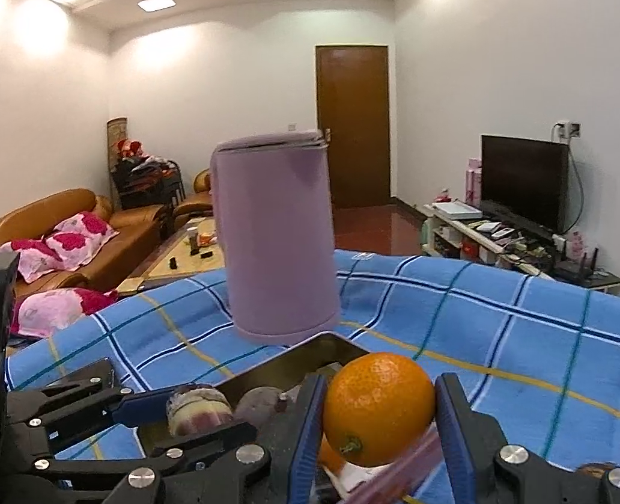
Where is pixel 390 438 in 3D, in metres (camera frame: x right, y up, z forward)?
(0.022, -0.053, 0.094)

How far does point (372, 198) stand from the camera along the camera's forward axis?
451.6 centimetres

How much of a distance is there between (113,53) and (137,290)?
398.2 cm

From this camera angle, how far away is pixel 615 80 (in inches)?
41.32

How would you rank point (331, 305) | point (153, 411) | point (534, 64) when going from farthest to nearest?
point (534, 64), point (331, 305), point (153, 411)

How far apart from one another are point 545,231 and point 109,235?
3.060m

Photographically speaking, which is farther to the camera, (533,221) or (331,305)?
(533,221)

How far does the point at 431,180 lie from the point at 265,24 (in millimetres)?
2756

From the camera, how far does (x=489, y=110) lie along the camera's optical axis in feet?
7.074

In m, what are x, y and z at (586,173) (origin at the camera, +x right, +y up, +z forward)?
(1.258, 0.408, 1.344)

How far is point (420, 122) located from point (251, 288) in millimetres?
3517

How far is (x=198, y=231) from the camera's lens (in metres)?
2.188

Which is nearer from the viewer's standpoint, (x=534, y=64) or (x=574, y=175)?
(x=574, y=175)

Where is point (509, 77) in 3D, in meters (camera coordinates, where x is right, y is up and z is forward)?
(1.164, 1.121, 1.861)

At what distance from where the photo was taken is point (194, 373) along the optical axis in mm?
359

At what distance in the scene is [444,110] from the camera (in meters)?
2.849

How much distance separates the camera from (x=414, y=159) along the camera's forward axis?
3.679 m

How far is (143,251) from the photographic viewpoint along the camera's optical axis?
110.56 inches

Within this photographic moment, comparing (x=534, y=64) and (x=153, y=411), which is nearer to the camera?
(x=153, y=411)

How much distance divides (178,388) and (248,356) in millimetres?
207

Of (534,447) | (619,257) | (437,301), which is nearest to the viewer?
(534,447)

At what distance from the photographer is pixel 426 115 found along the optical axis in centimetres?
325.2

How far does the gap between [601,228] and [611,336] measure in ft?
4.700
